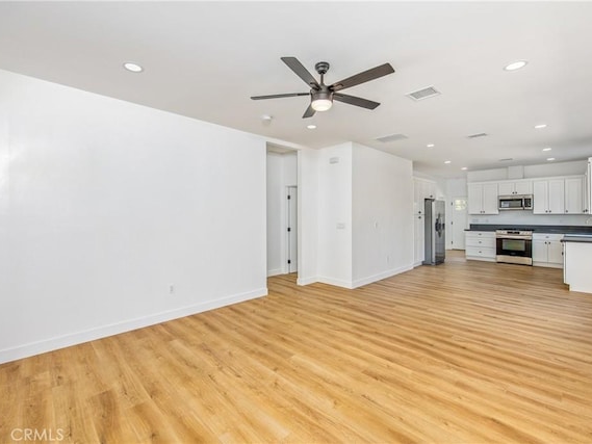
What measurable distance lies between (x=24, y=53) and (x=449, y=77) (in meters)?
4.07

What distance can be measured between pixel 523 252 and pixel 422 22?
8271 millimetres

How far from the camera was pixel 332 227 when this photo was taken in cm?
595

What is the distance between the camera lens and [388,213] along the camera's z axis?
21.8 ft

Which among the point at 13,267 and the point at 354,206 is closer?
the point at 13,267

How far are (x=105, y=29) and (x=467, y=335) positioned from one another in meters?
4.75

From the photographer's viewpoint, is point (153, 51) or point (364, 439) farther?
point (153, 51)

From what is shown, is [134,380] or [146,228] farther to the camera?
[146,228]

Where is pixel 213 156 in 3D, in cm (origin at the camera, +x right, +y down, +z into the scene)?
(-130, -103, 438)

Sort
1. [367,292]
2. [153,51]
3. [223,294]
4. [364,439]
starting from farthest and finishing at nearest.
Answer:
1. [367,292]
2. [223,294]
3. [153,51]
4. [364,439]

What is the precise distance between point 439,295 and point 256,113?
438cm

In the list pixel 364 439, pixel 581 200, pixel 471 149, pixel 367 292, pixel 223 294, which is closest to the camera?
pixel 364 439

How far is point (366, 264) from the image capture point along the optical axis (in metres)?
6.00

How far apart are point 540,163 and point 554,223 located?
67.6 inches

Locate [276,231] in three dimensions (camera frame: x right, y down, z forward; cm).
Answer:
(-49, 23, 683)

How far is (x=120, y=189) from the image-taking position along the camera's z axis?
3.46m

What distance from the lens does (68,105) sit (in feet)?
10.1

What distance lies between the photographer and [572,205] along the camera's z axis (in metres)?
7.64

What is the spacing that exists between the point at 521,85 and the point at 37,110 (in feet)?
17.3

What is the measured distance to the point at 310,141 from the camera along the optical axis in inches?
217

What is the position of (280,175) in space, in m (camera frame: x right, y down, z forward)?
(-0.40, -1.15, 6.92)

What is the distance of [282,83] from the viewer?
3.02 meters

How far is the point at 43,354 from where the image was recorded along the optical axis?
9.45 ft
